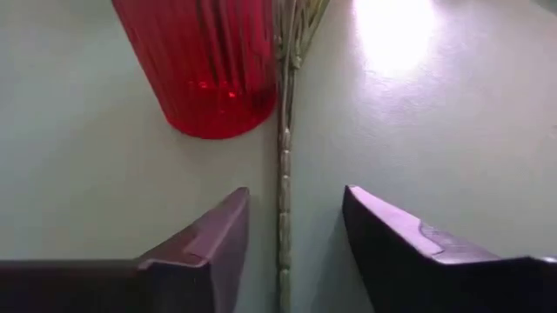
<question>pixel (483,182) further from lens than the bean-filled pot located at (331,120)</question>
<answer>not visible</answer>
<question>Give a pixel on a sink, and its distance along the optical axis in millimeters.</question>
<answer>not in this picture</answer>
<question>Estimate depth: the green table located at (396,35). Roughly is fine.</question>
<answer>154 mm</answer>
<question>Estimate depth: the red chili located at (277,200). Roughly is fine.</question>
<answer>can't see any red chili</answer>
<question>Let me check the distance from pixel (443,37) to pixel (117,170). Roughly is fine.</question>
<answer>172 mm</answer>
